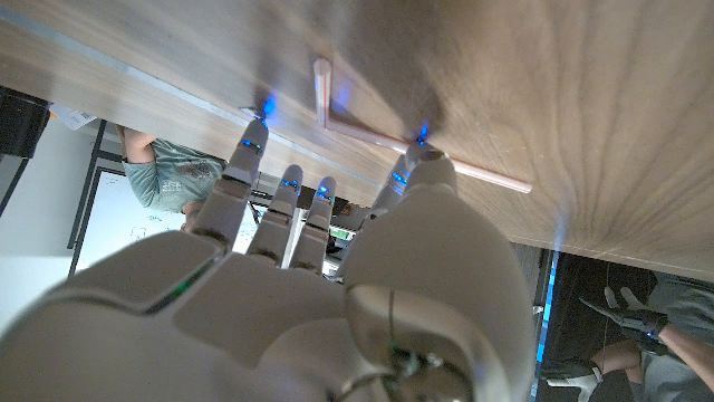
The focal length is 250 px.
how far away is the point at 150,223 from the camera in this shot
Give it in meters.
approximately 1.594 m
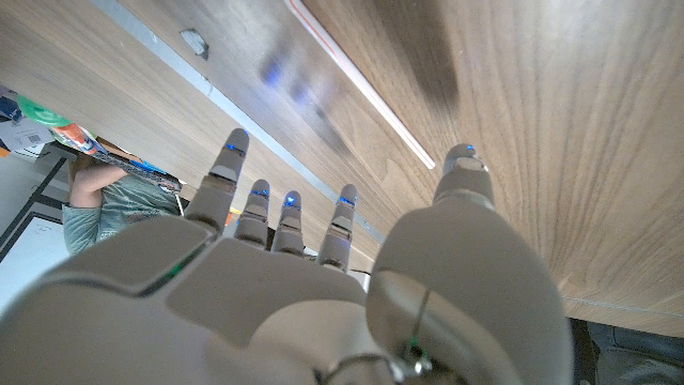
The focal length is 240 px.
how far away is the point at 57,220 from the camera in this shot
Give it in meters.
approximately 1.289 m
